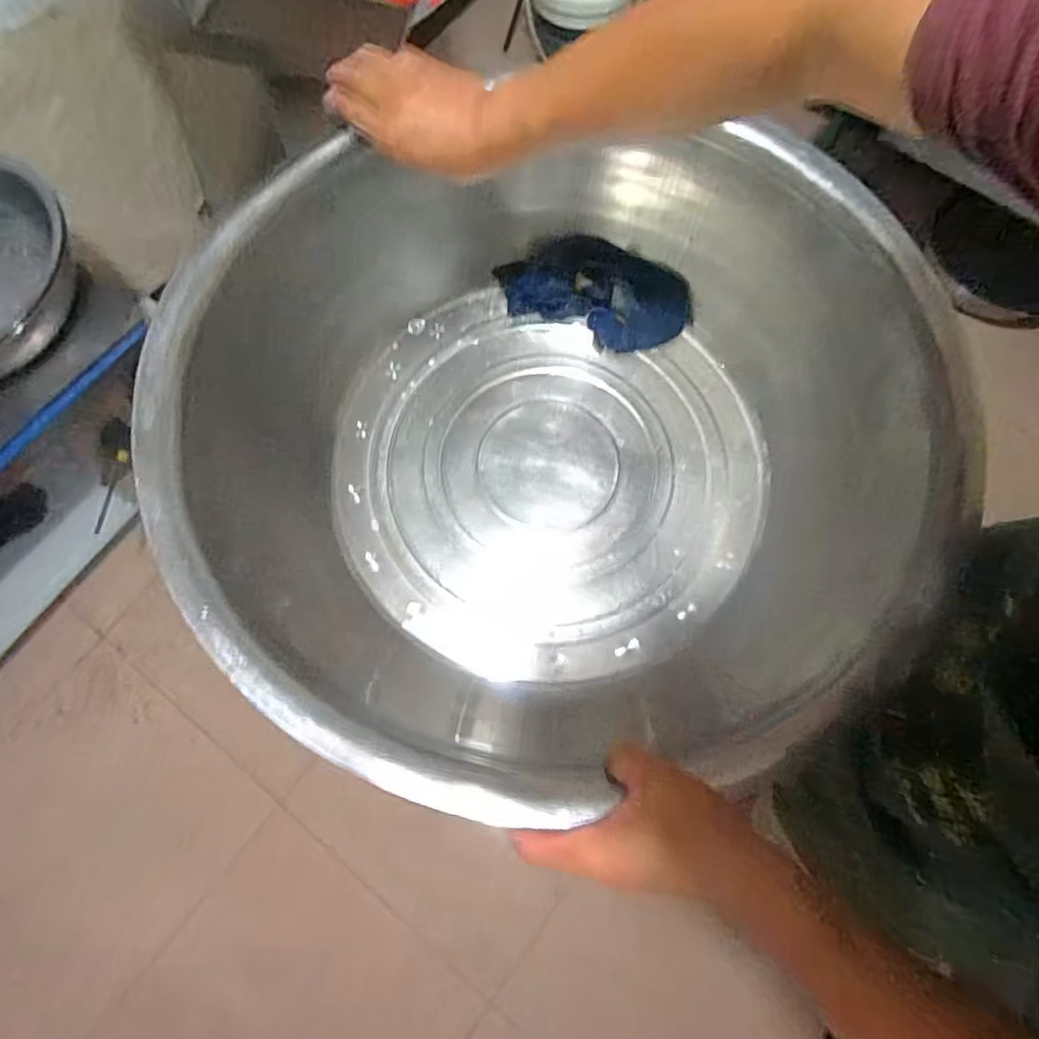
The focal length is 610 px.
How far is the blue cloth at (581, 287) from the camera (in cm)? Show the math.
Edges: (499, 265), (680, 333)
True size ≈ 21.4 cm
Size in pixels = √((680 − 499)² + (333 − 265)²) = 193 px
Depth = focal length × true size / size in pixels = 610 × 21.4 / 193 = 67.6 cm
